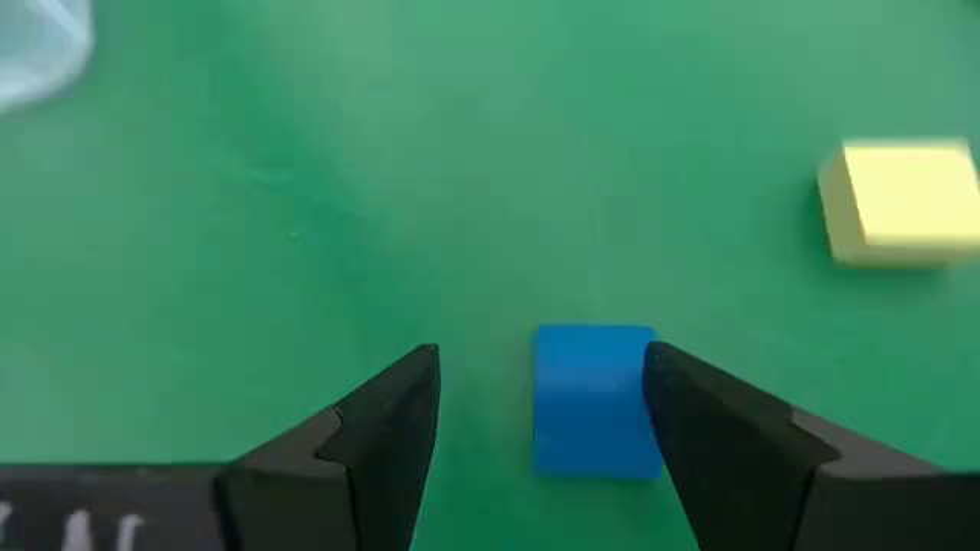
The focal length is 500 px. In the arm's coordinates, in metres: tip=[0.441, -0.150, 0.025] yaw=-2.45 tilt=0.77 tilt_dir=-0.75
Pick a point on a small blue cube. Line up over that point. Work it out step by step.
Small blue cube: at (596, 401)
Where the gripper would land: (541, 370)
Offset right in the image ≈ 0.013 m
Offset up in the image ≈ -0.008 m
Image right, in the arm's axes = (cos(yaw), sin(yaw)) = (cos(-2.45), sin(-2.45)) = (-0.770, -0.638)
Image up, in the arm's axes = (-sin(yaw), cos(yaw)) = (0.638, -0.770)
Move = offset right × image right + offset up × image up = 0.013 × (-0.770, -0.638) + (-0.008) × (0.638, -0.770) = (-0.015, -0.002) m
Target = tip + move = (0.441, -0.150) + (-0.015, -0.002) = (0.426, -0.152) m
Distance to move = √((-0.015)² + (-0.002)²) = 0.015 m
Lined up before the move (within 0.02 m)? 0.015 < 0.02, so yes
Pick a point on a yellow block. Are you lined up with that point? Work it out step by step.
Yellow block: at (902, 202)
Where the gripper would land: (541, 370)
Offset right in the image ≈ 0.097 m
Offset up in the image ≈ 0.043 m
Image right, in the arm's axes = (cos(yaw), sin(yaw)) = (cos(-2.45), sin(-2.45)) = (-0.770, -0.638)
Image up, in the arm's axes = (-sin(yaw), cos(yaw)) = (0.638, -0.770)
Move = offset right × image right + offset up × image up = 0.097 × (-0.770, -0.638) + 0.043 × (0.638, -0.770) = (-0.047, -0.095) m
Target = tip + move = (0.441, -0.150) + (-0.047, -0.095) = (0.394, -0.245) m
Distance to move = √((-0.047)² + (-0.095)²) = 0.106 m
Lined up (within 0.02 m)? 0.106 ≥ 0.02, so no
